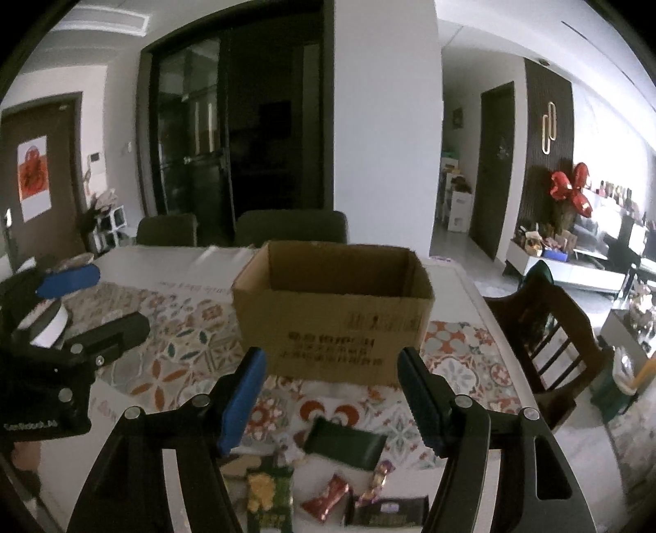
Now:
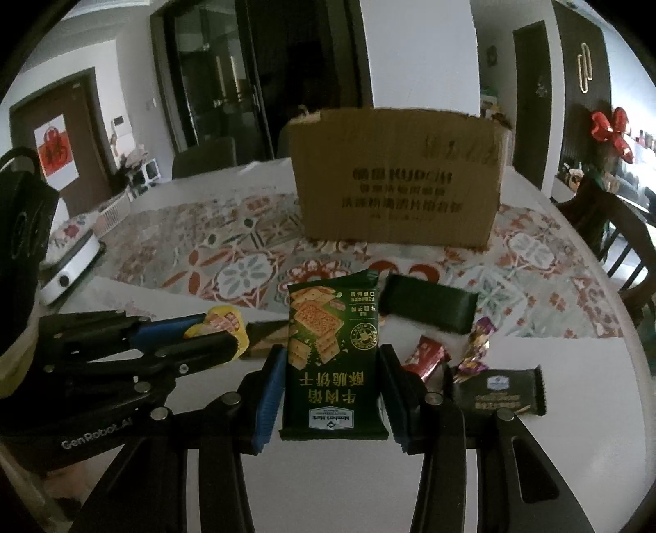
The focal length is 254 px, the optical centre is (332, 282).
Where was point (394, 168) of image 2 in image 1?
[323, 335]
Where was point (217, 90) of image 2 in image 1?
[189, 143]
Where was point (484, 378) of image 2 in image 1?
[379, 504]
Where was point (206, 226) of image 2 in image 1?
[165, 330]
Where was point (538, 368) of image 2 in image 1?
[427, 497]
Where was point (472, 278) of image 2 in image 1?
[388, 417]
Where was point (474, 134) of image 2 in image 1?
[397, 311]
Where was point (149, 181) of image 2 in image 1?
[115, 228]
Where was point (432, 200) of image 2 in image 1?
[356, 357]
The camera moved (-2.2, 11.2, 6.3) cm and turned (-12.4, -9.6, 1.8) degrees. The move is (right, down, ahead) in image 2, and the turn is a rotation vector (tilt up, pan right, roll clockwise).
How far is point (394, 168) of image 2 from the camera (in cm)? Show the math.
In image 1: (323, 335)
Lens distortion: too large to triangulate
Depth by eye ≈ 23.1 cm
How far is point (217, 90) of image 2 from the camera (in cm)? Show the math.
In image 1: (189, 143)
Lens distortion: too large to triangulate
Depth by eye ≈ 128.8 cm
